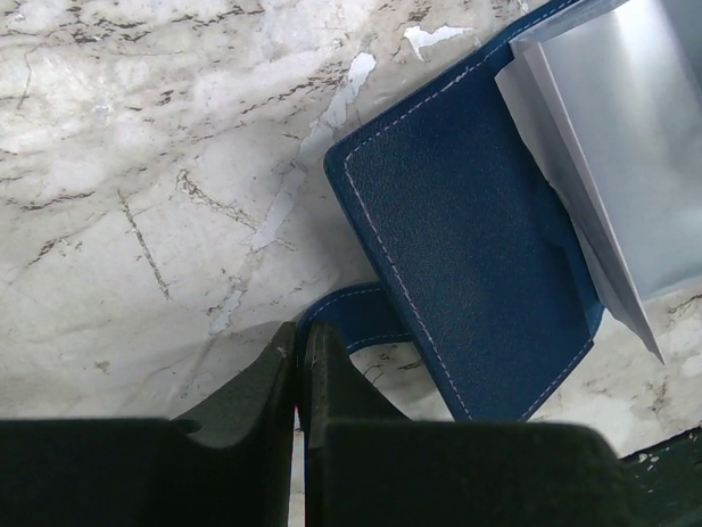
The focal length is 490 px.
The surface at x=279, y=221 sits 143 millimetres from the camera.
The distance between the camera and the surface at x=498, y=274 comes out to 143 millimetres.
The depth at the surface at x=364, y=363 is 162 millimetres.
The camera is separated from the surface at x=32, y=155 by 120 millimetres.
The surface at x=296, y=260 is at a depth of 147 millimetres.
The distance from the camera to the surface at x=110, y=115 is 123 millimetres.
